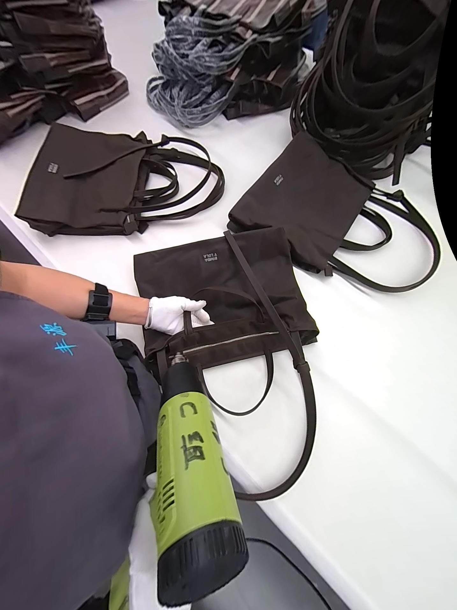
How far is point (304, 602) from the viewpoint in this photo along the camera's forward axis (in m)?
0.800

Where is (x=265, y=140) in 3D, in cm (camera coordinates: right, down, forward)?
(12.9, -57.5, 69.5)

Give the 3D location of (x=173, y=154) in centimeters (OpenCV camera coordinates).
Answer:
(-18.1, -49.4, 65.1)

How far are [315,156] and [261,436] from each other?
773 mm

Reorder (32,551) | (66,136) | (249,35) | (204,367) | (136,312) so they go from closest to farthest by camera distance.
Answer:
1. (32,551)
2. (136,312)
3. (204,367)
4. (66,136)
5. (249,35)

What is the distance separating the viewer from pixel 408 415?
0.444m

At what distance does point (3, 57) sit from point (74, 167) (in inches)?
12.82

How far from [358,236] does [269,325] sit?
0.347 meters

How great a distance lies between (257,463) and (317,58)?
3.555 ft

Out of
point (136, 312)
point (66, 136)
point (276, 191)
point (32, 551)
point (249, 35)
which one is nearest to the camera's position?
point (32, 551)

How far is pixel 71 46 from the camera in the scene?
615 mm

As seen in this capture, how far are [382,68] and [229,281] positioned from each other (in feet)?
2.344

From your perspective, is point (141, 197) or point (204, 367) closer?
point (204, 367)

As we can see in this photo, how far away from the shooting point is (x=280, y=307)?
441 millimetres

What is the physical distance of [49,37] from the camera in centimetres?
56.8

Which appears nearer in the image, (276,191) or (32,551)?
(32,551)

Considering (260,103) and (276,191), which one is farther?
(260,103)

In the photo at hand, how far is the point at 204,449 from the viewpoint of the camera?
203 mm

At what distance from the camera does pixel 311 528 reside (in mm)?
336

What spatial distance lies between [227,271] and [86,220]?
40.9 centimetres

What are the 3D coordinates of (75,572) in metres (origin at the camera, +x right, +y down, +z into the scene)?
(-0.110, 0.192, 0.143)

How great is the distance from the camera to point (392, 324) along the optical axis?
0.487 m

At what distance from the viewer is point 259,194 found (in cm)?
54.2
